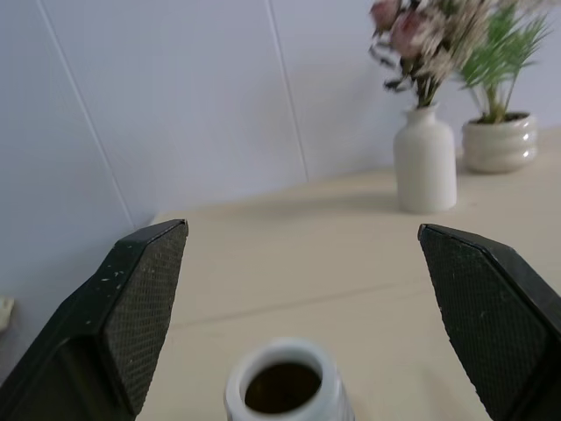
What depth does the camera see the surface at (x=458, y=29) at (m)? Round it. 0.40 m
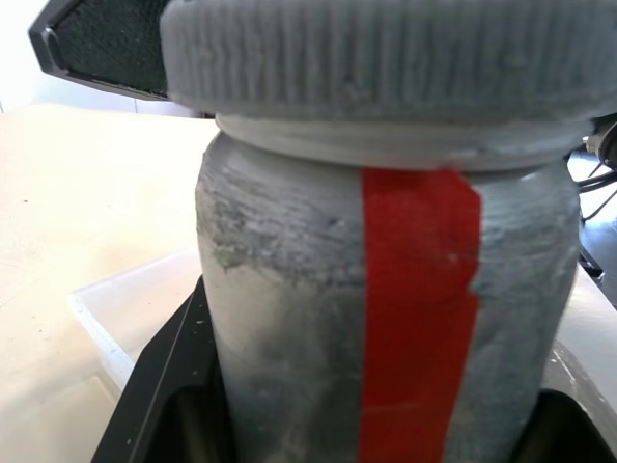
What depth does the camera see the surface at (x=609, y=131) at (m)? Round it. 0.25 m
